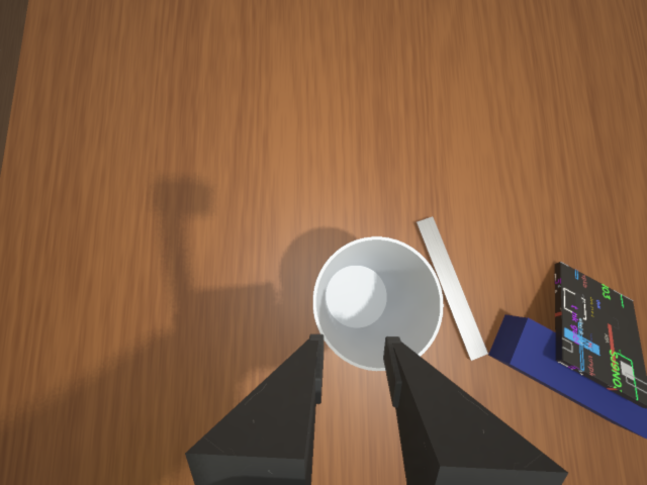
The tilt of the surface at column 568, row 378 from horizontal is 0°.
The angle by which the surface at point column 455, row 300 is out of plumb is 90°.
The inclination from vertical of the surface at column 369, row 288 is 90°.
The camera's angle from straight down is 9°.
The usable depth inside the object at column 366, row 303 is 7.4 cm.
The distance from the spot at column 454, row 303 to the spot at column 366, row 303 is 7.5 cm.
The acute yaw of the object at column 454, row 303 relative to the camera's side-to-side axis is 71°.
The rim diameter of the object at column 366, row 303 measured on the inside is 7.2 cm.
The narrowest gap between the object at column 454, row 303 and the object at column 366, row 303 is 4.4 cm.
